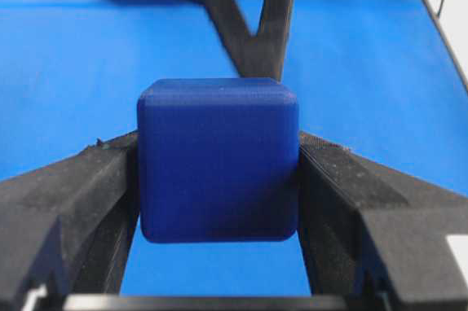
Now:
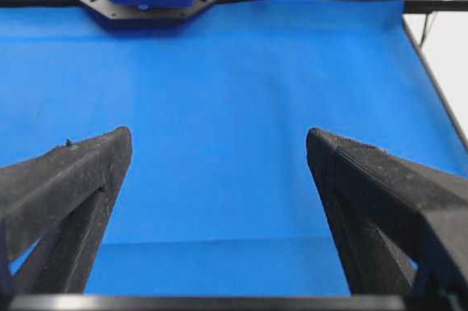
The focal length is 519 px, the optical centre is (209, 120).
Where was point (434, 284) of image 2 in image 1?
on the gripper
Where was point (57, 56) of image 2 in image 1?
[55, 24]
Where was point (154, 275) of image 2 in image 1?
[157, 259]
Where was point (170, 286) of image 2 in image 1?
[174, 272]
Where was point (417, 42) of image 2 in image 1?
[435, 13]
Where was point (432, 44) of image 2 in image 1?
[452, 16]
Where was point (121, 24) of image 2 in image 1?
out of view
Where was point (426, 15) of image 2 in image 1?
out of view
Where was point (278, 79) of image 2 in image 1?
[289, 51]
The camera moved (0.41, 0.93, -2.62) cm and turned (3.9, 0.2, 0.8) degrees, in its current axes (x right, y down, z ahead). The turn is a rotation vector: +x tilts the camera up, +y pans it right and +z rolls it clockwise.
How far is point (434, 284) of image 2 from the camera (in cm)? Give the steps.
Same point in image 1: it moves with the camera, so can't triangulate
Depth by eye ≈ 8.9 cm
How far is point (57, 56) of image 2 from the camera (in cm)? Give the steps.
Same point in image 1: (55, 24)
Lens distortion: small
Corrected for the turn = (55, 24) rotated by (-3.9, -0.2, -0.8) degrees = (54, 62)
Disparity in y = 62 - 56 = 6 px, too small to triangulate
Depth by eye ≈ 56.8 cm
